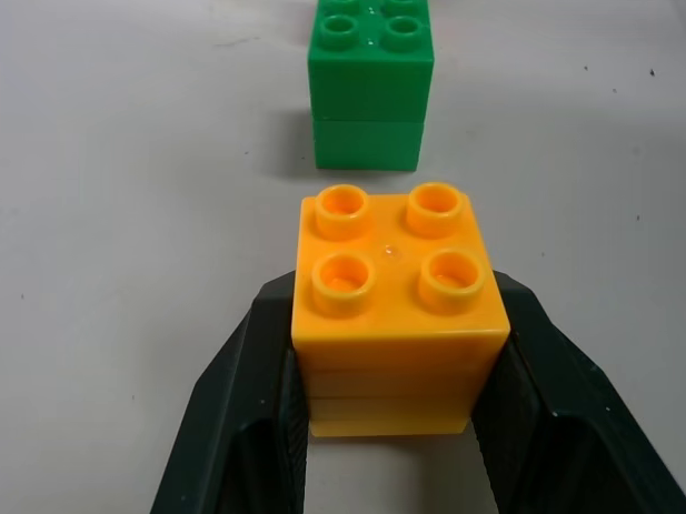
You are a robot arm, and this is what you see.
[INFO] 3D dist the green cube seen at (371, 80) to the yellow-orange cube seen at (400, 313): 6.8 centimeters
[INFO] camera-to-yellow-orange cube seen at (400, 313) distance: 6.7 centimeters
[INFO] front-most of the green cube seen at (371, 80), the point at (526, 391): The point at (526, 391)
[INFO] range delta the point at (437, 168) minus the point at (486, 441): 5.5 centimeters
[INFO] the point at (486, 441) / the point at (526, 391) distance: 2.2 centimeters
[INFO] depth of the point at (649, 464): 5.6 centimeters
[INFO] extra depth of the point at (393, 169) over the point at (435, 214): 5.8 centimeters
